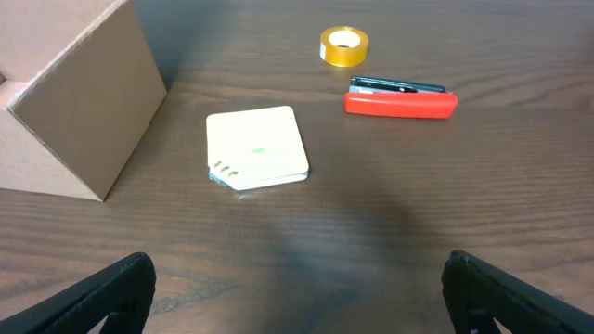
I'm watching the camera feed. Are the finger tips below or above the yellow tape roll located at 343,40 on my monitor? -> below
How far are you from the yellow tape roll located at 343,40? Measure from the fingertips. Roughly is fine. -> 32 cm
